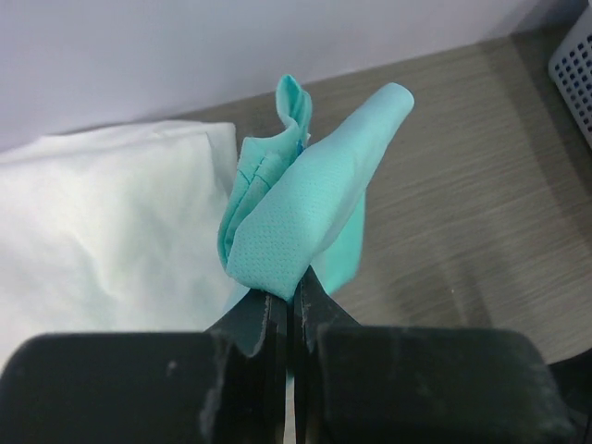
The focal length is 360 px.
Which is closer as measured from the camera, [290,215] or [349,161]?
[290,215]

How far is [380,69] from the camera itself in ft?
1.358

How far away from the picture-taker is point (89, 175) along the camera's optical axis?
298mm

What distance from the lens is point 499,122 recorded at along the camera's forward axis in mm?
421

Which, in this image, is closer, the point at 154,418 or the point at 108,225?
the point at 154,418

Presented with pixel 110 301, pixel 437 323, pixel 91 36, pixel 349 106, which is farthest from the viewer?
pixel 349 106

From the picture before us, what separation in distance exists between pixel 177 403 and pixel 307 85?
404 millimetres

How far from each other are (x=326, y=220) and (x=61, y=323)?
25.3cm

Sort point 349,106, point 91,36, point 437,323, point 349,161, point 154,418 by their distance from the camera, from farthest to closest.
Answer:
point 349,106
point 437,323
point 91,36
point 349,161
point 154,418

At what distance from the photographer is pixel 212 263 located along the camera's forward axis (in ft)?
1.024

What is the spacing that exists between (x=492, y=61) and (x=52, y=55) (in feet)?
1.495

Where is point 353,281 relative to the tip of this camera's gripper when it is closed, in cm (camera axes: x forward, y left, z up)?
(21.5, -6.0, -3.9)

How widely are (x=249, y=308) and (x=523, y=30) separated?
53.2 centimetres

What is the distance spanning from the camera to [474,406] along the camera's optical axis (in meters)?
0.030

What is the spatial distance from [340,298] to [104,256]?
216 millimetres

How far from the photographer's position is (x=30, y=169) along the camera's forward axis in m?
0.297

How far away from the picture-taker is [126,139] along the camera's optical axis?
0.329 m

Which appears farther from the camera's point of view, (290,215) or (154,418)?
(290,215)

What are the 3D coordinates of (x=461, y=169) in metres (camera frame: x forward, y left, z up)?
(0.403, -0.183, 0.061)

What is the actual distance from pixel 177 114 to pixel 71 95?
3.90 inches

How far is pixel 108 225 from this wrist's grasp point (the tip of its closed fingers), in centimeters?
21.0

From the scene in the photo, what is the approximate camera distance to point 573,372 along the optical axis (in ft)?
0.908

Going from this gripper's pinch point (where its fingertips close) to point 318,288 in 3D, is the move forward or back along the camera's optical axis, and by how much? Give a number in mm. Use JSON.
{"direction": "back", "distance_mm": 40}

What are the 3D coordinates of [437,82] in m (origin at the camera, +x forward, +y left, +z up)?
(0.420, -0.163, 0.164)

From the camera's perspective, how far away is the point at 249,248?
0.113m

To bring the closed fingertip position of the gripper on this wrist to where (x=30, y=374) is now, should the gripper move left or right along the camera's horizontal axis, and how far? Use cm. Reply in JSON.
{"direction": "left", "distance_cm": 2.0}

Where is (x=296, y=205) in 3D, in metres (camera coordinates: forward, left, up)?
(0.121, 0.000, 0.006)
